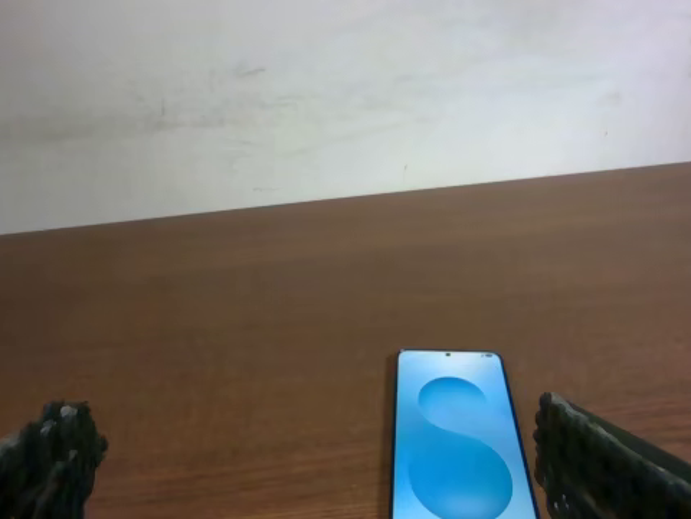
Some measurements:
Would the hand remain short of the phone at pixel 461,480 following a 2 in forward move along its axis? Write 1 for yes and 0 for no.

1

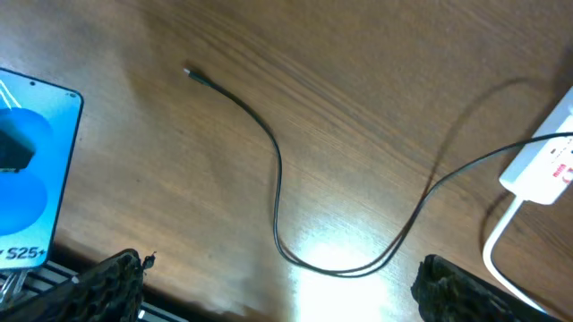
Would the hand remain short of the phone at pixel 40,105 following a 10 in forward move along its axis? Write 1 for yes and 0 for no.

0

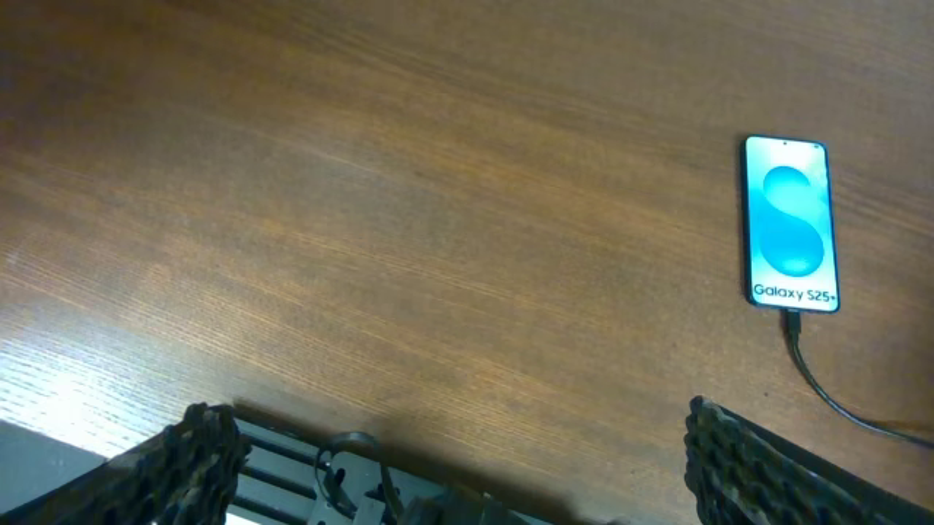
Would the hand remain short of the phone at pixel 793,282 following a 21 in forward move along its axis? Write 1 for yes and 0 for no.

0

